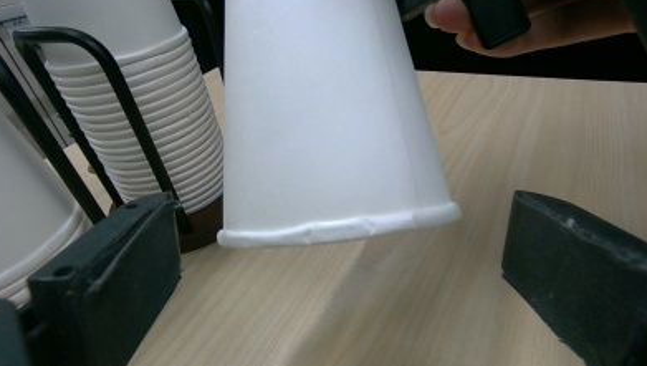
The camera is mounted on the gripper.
point (346, 242) minus point (301, 166) depth (mm): 114
point (235, 72) camera distance (mm): 101
viewer distance to point (169, 48) (mm): 181
which farther point (126, 189) or point (263, 52): point (126, 189)
